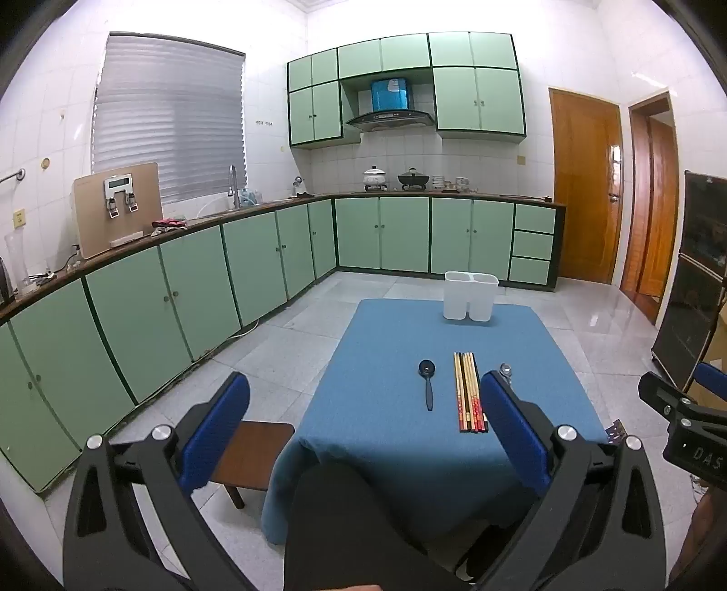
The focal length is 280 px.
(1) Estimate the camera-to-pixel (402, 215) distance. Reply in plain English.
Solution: Close to 2.41 meters.
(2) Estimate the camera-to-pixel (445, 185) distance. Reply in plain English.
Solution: Depth: 2.32 meters.
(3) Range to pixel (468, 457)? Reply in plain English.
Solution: Somewhere near 0.37 meters.
